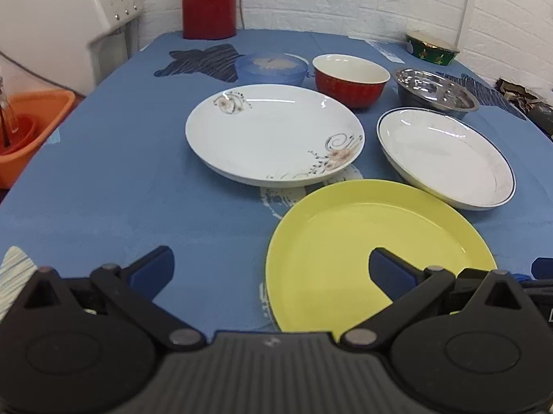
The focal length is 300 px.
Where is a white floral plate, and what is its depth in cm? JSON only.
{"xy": [268, 135], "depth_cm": 32.9}
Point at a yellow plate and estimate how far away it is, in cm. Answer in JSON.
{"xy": [317, 280], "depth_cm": 19.8}
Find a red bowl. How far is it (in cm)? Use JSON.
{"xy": [346, 86], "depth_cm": 34.8}
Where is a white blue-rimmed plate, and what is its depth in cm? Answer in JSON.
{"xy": [440, 155], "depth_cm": 32.1}
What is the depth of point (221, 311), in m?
0.178
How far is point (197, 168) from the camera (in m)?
0.284
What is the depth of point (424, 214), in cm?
24.3
